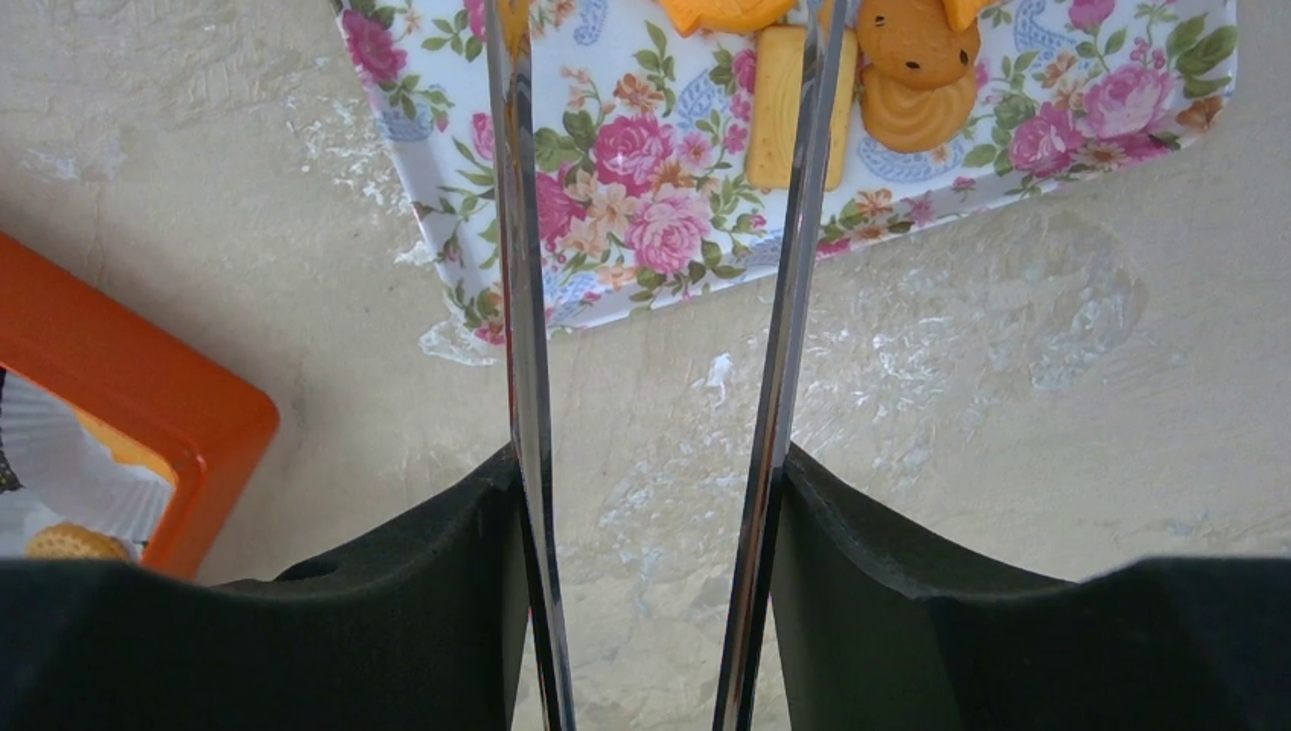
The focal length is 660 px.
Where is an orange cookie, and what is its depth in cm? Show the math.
Location: (912, 118)
Endpoints: (862, 107), (967, 116)
Apparent size = √((967 - 862)² + (116 - 107)²) = 105 px
Real size ≈ 3.7 cm
Depth = focal length · real size / apparent size = 660 · 3.7 / 105 = 23.3 cm
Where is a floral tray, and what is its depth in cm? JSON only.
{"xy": [1104, 72], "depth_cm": 24.0}
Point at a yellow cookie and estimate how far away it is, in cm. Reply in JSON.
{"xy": [777, 87], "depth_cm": 23.5}
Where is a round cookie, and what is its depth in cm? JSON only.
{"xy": [64, 541], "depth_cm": 30.8}
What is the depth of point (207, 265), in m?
0.274
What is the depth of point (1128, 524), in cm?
30.4
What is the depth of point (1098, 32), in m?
0.236
